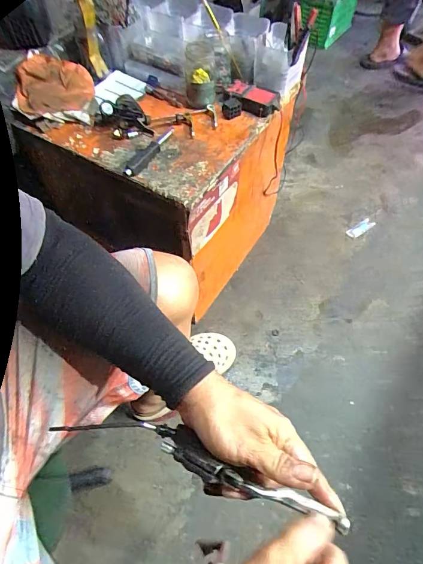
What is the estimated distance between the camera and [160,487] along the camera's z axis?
0.827 metres

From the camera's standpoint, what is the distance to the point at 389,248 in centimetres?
117.1

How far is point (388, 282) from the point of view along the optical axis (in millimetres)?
1101

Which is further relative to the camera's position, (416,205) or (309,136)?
(309,136)

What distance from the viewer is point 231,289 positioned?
1.079 m

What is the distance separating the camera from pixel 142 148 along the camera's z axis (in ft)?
2.334

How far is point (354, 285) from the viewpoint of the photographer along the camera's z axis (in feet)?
3.604

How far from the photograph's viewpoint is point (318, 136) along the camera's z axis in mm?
1483

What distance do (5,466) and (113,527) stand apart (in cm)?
47.9

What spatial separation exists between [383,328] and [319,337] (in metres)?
0.182

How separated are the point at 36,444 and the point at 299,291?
2.666 ft

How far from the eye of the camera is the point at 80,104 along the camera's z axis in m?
0.740

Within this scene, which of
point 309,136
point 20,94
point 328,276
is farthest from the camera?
point 309,136

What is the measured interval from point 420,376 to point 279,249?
20.74 inches

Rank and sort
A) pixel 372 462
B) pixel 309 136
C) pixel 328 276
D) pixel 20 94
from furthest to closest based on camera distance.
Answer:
pixel 309 136, pixel 328 276, pixel 372 462, pixel 20 94

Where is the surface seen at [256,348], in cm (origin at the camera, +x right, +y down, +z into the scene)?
(12.1, 17.9, 99.4)

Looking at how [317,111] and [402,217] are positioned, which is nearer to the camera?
[402,217]

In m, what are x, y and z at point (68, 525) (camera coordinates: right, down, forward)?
(-0.300, 0.512, 0.778)

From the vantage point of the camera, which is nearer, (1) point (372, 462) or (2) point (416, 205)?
(1) point (372, 462)

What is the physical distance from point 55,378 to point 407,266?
1.054 meters

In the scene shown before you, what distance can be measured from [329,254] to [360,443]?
21.59 inches

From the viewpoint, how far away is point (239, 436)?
321 mm

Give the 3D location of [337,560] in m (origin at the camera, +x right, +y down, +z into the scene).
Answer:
(0.098, 0.218, 0.289)
